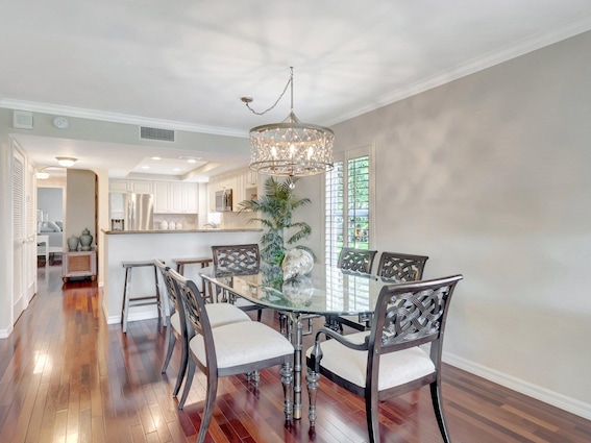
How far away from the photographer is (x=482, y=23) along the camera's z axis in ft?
7.51

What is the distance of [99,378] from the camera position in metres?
2.69

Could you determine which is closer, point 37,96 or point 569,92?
point 569,92

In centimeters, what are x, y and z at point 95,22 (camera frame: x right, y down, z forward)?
(-127, -126, 219)

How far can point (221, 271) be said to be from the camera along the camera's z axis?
3.47 metres

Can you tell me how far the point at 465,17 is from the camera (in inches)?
87.0

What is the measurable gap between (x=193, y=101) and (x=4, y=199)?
2.27 meters

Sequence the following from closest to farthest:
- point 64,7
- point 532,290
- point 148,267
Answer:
point 64,7 → point 532,290 → point 148,267

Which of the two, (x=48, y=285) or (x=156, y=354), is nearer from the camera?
(x=156, y=354)

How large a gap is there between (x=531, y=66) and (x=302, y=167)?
1825mm

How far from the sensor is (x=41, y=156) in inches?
202

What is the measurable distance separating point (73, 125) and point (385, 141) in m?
3.49

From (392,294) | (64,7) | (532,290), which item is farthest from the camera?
(532,290)

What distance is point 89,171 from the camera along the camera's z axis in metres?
7.32

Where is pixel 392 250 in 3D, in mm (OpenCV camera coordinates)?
(1014, 305, 3659)

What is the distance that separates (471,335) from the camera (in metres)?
2.91

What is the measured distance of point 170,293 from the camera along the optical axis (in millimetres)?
2530

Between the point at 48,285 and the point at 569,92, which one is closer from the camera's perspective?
the point at 569,92

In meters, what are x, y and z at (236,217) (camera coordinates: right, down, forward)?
(-1.21, -0.09, 7.11)

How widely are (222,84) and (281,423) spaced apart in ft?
9.21

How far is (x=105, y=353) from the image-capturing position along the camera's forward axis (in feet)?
10.5

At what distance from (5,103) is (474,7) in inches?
171

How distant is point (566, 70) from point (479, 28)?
647mm
